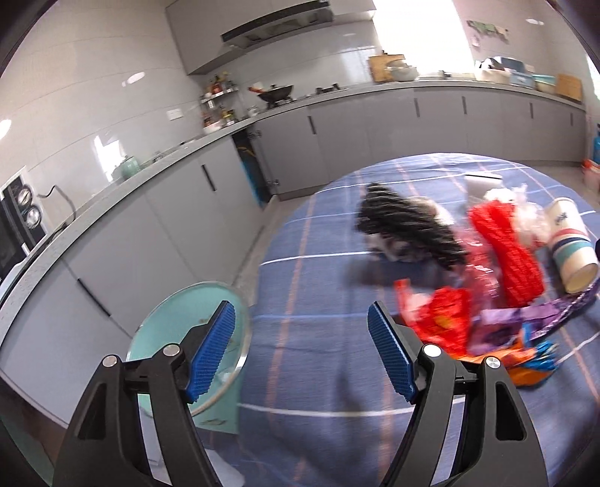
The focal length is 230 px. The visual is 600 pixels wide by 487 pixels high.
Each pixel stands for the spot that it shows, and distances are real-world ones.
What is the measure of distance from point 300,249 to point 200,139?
98.1cm

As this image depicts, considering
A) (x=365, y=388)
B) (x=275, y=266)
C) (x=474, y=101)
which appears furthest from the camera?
(x=474, y=101)

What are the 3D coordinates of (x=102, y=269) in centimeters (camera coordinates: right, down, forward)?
(-58.1, 6.9, 49.2)

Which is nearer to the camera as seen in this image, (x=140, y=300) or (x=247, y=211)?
(x=140, y=300)

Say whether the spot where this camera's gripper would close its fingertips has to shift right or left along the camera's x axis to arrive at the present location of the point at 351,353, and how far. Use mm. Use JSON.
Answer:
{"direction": "right", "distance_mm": 41}

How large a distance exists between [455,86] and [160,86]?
2.29m

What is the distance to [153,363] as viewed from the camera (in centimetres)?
6.0

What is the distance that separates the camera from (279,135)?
1.65 meters

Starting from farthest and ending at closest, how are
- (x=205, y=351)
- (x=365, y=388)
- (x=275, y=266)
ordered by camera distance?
1. (x=275, y=266)
2. (x=365, y=388)
3. (x=205, y=351)

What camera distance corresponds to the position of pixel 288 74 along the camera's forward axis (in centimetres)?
174.8

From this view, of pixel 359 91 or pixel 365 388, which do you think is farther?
pixel 359 91

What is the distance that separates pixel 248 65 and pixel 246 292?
6.878 feet

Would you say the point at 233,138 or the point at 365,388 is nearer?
the point at 365,388

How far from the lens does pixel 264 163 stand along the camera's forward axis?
5.924 ft

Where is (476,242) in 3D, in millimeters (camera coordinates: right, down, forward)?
(173, -4, 179)

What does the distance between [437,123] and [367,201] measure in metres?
1.77

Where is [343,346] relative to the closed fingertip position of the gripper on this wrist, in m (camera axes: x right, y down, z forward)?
(0.035, 0.046, 0.042)

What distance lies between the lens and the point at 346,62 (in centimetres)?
160.2

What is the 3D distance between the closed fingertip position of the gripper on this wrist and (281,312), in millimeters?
97

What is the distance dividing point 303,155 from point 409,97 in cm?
96.0

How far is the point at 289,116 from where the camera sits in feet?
5.07

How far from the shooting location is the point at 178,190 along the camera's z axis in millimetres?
853

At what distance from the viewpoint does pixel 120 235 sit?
572 mm

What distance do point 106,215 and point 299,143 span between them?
1.47 metres

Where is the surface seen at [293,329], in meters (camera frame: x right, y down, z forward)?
(-0.006, 0.075, 0.200)

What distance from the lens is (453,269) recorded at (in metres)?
0.20

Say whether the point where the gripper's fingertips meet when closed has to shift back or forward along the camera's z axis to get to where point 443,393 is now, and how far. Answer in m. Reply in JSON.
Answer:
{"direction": "back", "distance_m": 0.082}
